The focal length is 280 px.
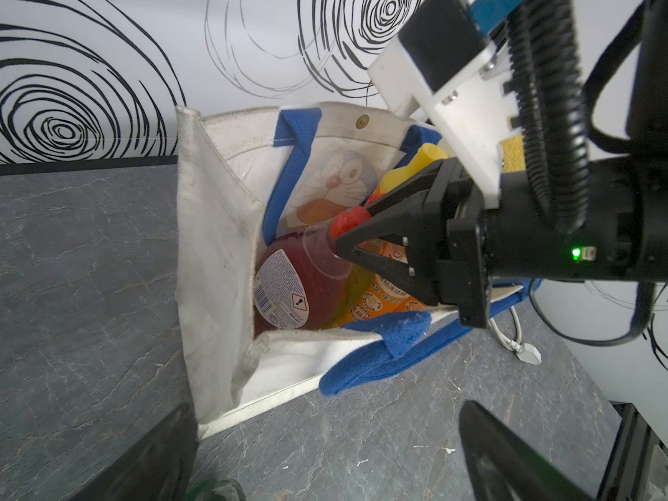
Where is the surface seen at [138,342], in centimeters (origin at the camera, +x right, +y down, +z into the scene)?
(-20.7, 9.1, 29.0)

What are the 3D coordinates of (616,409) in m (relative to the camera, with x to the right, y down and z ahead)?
(0.584, 0.309, 0.591)

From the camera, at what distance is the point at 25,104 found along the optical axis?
31.7 cm

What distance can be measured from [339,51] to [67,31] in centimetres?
36.1

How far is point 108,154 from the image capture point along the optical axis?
402 millimetres

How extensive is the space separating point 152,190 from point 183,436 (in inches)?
15.26

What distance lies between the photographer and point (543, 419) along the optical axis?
1.548 feet

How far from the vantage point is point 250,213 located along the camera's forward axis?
0.144 meters

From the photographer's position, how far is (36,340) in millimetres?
257

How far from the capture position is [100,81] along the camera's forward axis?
1.114 ft

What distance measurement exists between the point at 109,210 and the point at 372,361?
0.376 m

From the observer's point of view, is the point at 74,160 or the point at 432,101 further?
the point at 74,160

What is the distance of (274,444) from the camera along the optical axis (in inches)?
11.64

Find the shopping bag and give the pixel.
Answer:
[216,242]

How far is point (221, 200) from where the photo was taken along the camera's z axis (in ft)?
0.531

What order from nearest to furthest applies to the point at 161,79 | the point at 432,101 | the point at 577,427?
1. the point at 432,101
2. the point at 161,79
3. the point at 577,427

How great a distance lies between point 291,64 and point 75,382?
474 mm

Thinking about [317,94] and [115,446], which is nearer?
[115,446]
